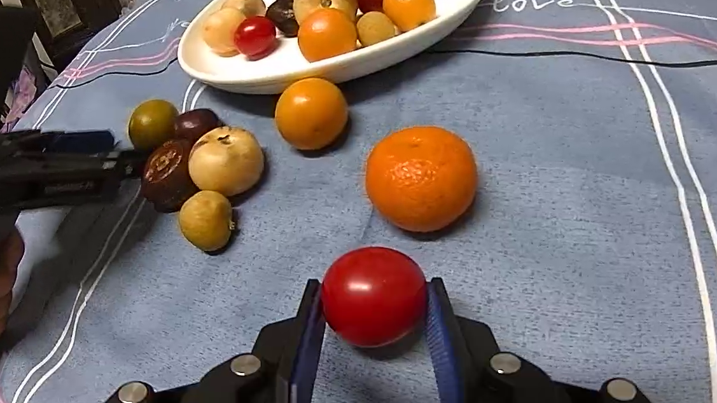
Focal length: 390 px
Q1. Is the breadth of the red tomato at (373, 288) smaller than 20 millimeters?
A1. no

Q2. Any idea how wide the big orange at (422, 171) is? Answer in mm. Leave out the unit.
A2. 43

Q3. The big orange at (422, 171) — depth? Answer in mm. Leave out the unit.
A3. 141

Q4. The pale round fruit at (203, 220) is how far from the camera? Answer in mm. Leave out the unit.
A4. 166

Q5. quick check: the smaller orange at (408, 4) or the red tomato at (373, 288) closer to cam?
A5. red tomato

